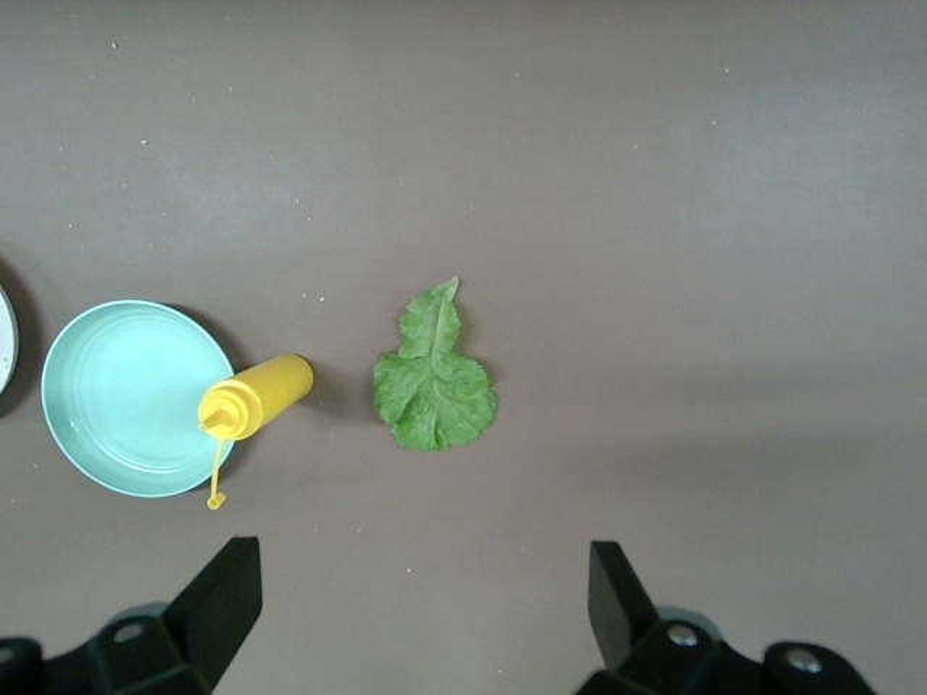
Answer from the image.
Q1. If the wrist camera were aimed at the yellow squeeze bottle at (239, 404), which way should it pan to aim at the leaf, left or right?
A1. right

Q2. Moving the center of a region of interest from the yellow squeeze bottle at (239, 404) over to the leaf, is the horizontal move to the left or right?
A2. right

